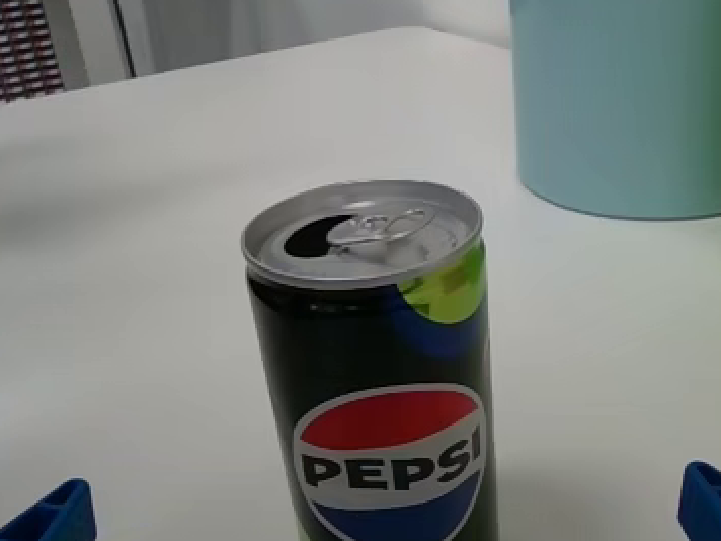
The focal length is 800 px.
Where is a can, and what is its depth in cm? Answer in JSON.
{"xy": [371, 333], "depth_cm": 15.3}
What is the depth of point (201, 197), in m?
0.493
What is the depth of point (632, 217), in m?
0.402
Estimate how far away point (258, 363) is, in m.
0.315
